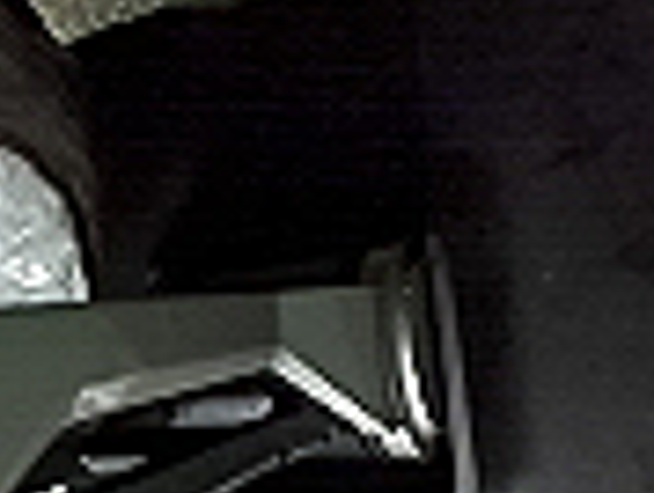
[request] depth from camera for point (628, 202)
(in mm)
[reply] About 426mm from the camera.
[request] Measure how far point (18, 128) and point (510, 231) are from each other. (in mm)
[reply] Approximately 301mm.
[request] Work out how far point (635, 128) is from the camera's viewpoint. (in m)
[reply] The camera is 0.430m from point (635, 128).
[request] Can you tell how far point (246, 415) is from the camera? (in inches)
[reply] Roughly 12.2in.
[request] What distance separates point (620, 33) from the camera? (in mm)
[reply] 438mm.
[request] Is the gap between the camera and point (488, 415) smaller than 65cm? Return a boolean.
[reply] True
